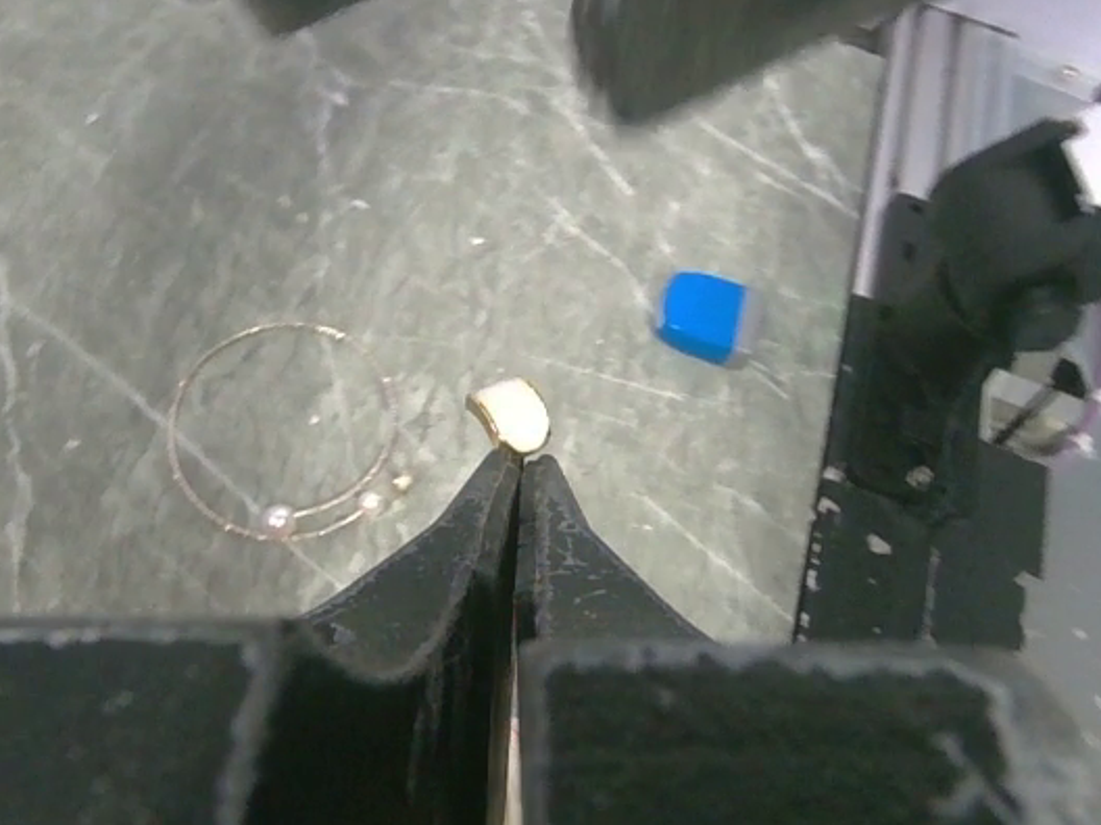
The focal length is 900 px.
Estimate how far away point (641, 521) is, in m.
0.441
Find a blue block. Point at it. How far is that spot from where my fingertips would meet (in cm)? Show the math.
Where the fingertips would meet: at (523, 469), depth ≈ 14.9 cm
Blue block: at (707, 321), depth ≈ 47.4 cm
Forward = object depth - fingertip depth = 47.4 - 14.9 = 32.5 cm
Right of the fingertips ≈ 8.3 cm
Down from the fingertips ≈ -4.0 cm
Distance = √(forward² + right² + down²) = √(32.5² + 8.3² + (-4.0)²) = 33.8 cm
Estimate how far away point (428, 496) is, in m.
0.428
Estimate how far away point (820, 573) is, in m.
0.444
